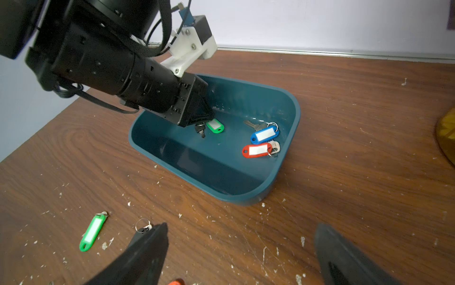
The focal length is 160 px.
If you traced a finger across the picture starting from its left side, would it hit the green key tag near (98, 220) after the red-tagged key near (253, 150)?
No.
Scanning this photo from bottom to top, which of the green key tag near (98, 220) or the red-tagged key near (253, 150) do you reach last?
The red-tagged key.
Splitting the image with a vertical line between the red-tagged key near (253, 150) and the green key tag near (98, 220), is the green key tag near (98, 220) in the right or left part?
Left.
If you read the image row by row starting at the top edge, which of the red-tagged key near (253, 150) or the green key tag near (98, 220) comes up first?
The red-tagged key.
